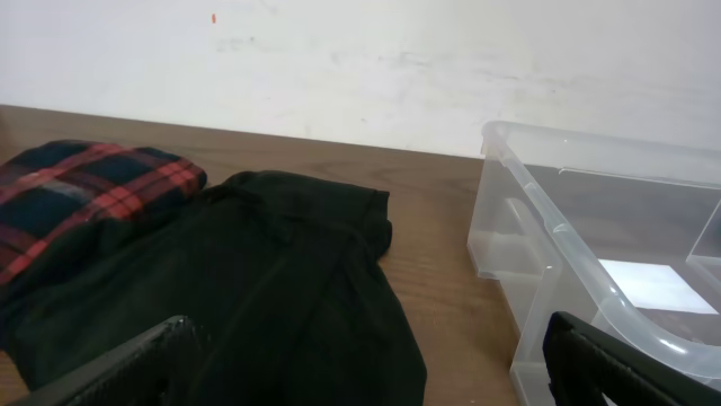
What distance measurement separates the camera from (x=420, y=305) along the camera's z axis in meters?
0.325

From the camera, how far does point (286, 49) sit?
531mm

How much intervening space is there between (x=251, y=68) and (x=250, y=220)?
0.323m

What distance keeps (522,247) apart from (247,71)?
0.458 meters

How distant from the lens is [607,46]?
518 millimetres

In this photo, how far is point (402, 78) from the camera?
54.5 cm

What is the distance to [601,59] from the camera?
0.526m

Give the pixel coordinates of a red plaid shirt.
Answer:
(79, 193)

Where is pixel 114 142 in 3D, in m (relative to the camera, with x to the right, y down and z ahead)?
(-0.348, -0.086, 0.509)

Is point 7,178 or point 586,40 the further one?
point 586,40

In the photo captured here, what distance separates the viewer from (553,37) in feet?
1.684

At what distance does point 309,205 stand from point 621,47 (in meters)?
0.508

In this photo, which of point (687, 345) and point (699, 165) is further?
point (699, 165)

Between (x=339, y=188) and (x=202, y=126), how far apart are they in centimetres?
33.9

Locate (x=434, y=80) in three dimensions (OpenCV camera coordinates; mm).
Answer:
(108, -184, 546)

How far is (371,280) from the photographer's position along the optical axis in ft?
0.900

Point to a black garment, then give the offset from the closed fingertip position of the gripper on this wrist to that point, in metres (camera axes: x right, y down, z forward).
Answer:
[258, 294], offset (-0.068, 0.027, 0.148)

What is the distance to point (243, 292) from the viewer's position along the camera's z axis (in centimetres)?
24.6

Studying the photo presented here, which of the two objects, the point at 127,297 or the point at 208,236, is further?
the point at 208,236
